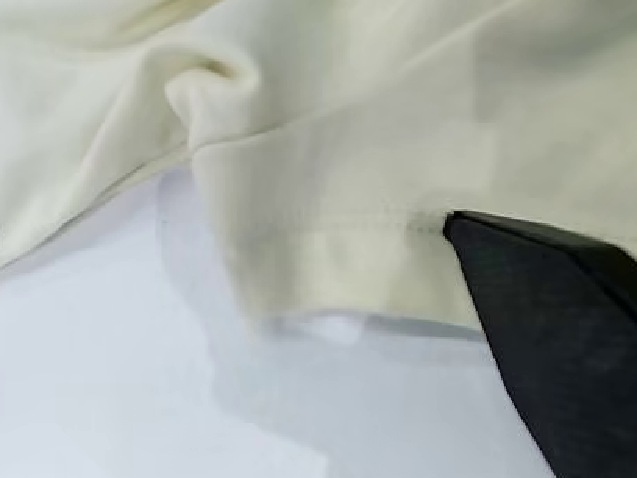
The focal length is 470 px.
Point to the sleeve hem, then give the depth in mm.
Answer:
[358, 255], 104 mm

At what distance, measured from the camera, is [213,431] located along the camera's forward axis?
0.412ft

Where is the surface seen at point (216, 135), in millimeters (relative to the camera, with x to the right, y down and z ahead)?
(-24, -25, 108)

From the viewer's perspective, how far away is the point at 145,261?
0.146 meters

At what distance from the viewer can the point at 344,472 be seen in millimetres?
113

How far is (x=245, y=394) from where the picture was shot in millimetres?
124

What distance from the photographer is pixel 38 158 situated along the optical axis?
140 mm

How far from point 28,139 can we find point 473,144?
13.3 centimetres

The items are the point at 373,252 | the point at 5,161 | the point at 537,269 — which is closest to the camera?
the point at 537,269

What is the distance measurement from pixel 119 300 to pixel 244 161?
0.075 m

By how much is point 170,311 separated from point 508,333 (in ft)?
0.308

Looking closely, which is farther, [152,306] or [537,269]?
[152,306]

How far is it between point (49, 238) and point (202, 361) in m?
0.072

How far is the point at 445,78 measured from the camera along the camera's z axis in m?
0.100

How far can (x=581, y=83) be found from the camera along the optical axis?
9.8 centimetres

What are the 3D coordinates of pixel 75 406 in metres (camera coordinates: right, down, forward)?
(-0.078, 0.054, 0.145)

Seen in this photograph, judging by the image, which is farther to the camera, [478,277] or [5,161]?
[5,161]

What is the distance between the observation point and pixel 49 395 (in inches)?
5.91
